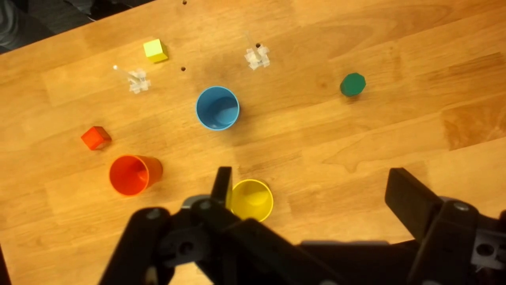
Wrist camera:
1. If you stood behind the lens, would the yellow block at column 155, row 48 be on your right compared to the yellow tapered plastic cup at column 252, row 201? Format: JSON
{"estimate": "no"}
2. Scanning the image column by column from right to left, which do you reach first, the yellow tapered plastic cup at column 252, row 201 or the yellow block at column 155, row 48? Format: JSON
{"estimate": "the yellow tapered plastic cup"}
